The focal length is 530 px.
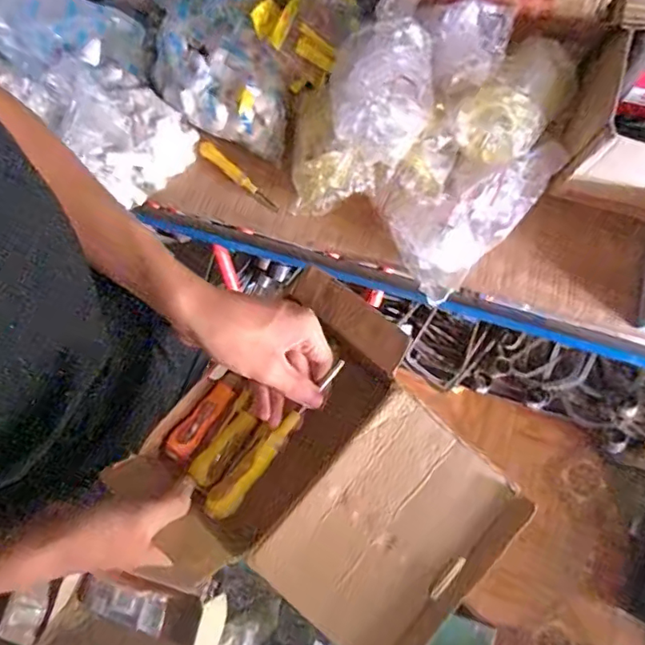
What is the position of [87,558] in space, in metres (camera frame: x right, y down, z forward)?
(-0.161, 0.161, 0.351)

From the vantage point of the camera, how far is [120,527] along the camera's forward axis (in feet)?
1.168

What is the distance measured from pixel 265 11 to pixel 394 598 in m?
0.653

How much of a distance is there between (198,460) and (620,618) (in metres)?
1.470

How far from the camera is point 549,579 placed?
56.79 inches

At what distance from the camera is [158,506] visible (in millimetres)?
371

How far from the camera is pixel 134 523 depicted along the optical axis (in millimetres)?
360

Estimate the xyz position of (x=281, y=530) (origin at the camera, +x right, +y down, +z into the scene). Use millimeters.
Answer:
(-31, 153, 388)

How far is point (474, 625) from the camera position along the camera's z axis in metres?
1.156

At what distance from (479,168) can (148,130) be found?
1.449 ft

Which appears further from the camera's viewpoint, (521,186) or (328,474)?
(521,186)

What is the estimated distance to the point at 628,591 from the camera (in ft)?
4.287

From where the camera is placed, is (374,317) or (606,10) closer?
(374,317)

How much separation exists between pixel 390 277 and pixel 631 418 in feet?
2.756

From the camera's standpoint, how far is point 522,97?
0.648 metres

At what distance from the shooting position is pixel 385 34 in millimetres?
615

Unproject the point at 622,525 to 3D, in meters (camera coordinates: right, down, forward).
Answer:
(0.729, 0.496, 1.335)

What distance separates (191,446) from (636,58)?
68.0cm

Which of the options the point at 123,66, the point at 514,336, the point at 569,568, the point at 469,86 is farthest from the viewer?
the point at 569,568

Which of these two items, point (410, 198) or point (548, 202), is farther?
point (548, 202)

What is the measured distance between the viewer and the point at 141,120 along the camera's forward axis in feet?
2.295

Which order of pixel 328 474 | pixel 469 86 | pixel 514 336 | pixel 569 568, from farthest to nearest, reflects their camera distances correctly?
pixel 569 568
pixel 514 336
pixel 469 86
pixel 328 474

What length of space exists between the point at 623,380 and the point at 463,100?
0.896 metres
